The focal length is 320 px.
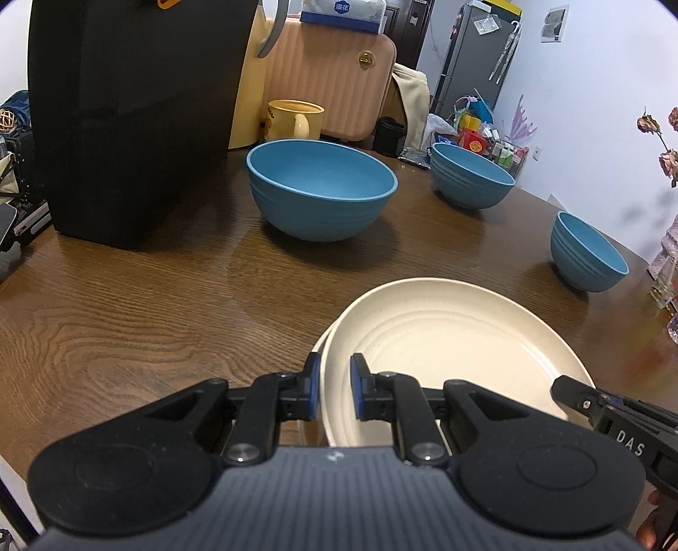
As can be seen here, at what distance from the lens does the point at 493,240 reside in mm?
424

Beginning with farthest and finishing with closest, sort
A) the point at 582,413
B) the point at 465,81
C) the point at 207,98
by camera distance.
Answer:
the point at 465,81 → the point at 207,98 → the point at 582,413

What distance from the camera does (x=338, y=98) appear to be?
0.524m

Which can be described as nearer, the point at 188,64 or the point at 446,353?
the point at 446,353

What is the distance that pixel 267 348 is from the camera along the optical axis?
8.62 inches

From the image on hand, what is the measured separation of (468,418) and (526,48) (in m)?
3.147

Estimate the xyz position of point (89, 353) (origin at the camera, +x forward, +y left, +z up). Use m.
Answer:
(0.174, 0.180, -0.052)

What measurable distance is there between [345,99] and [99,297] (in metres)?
0.522

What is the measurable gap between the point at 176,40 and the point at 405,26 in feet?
16.068

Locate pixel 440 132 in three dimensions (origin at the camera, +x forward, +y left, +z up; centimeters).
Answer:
(206.1, -76.0, 110.3)

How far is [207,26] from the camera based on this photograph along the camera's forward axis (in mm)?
223

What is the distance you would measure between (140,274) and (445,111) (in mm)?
3228

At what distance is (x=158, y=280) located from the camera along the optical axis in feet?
0.792

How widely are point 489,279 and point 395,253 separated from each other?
0.119 metres

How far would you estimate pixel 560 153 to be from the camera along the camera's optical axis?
1370 mm

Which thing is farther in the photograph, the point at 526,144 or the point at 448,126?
the point at 448,126

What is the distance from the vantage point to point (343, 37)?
44.4 centimetres

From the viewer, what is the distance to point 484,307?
223 millimetres

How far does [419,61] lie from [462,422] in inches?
200.11

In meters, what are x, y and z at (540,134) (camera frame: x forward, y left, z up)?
(1.610, -1.344, 0.974)

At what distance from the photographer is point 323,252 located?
31.5 cm

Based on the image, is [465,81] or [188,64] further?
[465,81]

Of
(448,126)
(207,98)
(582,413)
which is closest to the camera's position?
(582,413)
